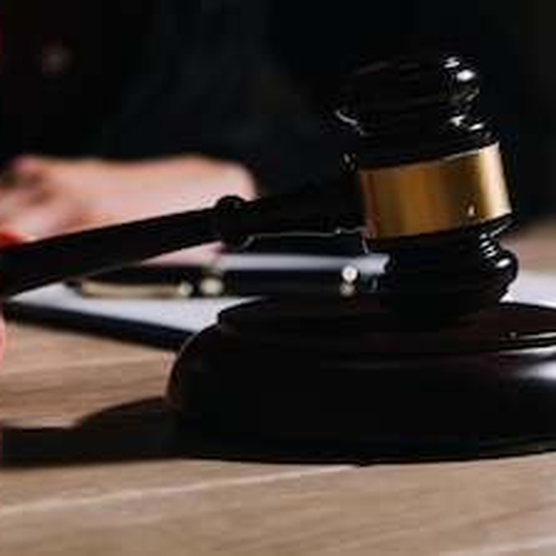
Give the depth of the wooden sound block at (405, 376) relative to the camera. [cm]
84.0 centimeters.

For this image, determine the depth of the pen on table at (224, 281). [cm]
109.9 centimeters.

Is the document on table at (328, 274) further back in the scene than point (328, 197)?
Yes.

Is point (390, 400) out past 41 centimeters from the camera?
Yes.

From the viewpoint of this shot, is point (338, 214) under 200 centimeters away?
Yes.

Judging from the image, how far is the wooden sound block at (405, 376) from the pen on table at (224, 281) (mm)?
266 millimeters.

